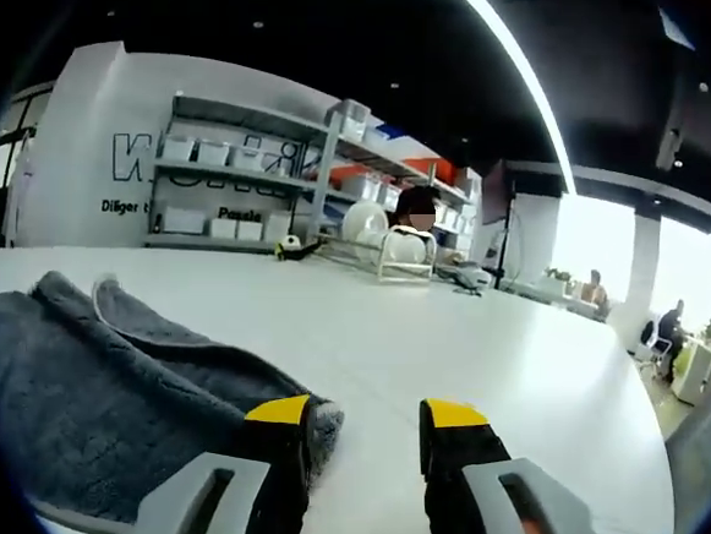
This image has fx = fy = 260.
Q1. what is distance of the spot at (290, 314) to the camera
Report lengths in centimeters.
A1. Around 37.5 centimeters

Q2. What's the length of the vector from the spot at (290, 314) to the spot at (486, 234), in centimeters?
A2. Around 528.1 centimeters

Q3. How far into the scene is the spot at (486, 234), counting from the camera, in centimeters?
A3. Around 480.8 centimeters

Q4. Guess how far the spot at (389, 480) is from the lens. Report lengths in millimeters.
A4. Around 112 millimeters

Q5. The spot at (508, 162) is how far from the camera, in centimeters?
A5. Around 413.9 centimeters

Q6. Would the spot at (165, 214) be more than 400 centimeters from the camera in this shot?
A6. No

